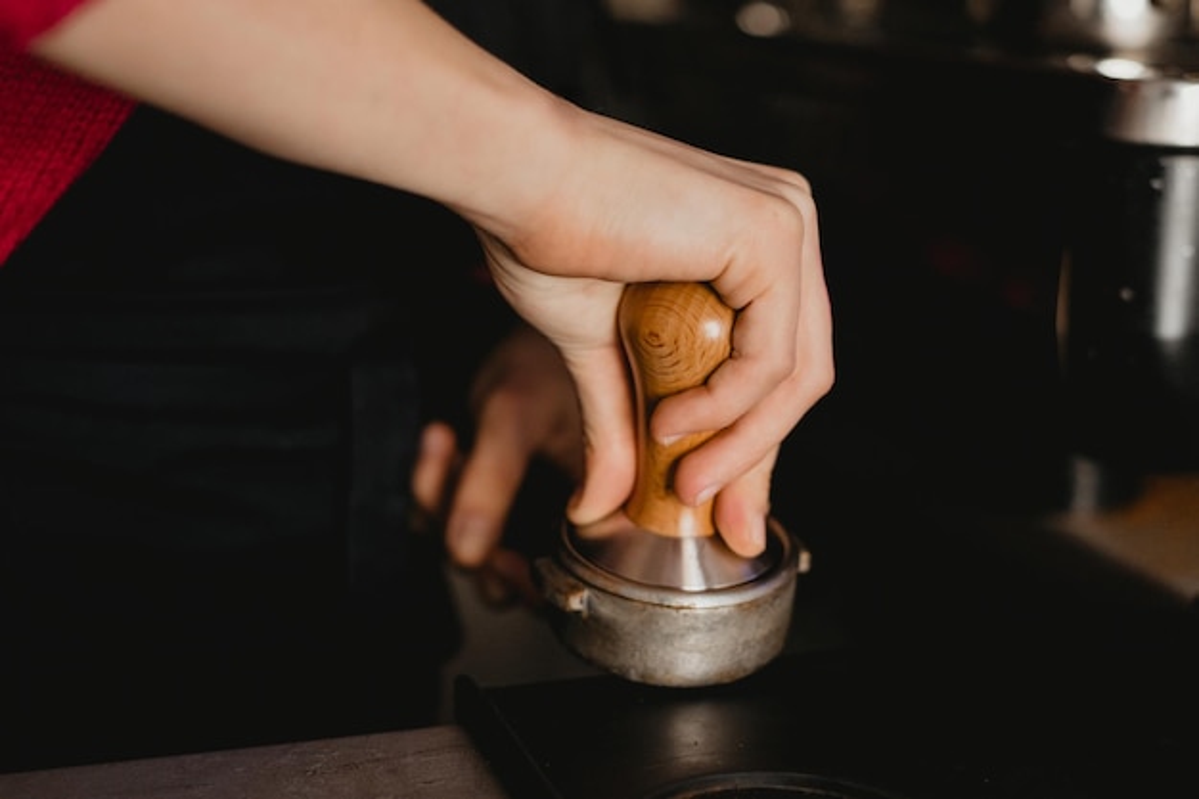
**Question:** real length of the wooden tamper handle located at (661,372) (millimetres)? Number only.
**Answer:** 72

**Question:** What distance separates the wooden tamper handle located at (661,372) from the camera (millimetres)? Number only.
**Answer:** 600

